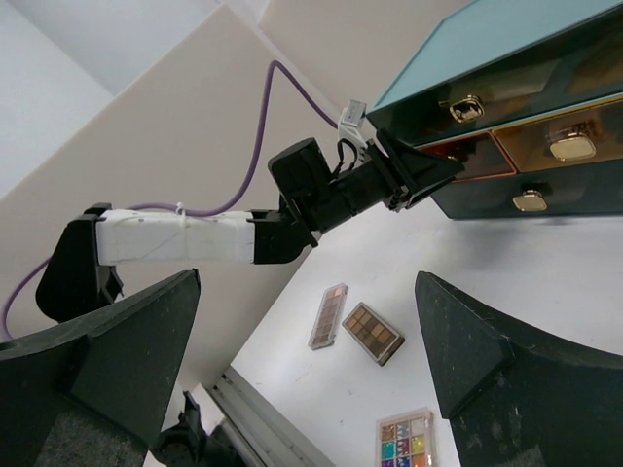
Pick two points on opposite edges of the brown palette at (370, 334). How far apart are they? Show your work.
Real size ≈ 5.0 cm
Opposite edges: (361, 345), (383, 320)
Size in the image = √((383 − 361)² + (345 − 320)²) = 33 px
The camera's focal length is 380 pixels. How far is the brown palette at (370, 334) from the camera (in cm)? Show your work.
Distance = focal length × real size / size in the image = 380 × 5.0 / 33 = 57.6 cm
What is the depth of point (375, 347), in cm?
55.1
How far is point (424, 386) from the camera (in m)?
0.454
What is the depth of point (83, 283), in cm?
43.3
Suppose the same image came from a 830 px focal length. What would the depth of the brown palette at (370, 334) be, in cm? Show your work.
Distance = focal length × real size / size in the image = 830 × 5.0 / 33 = 125.8 cm
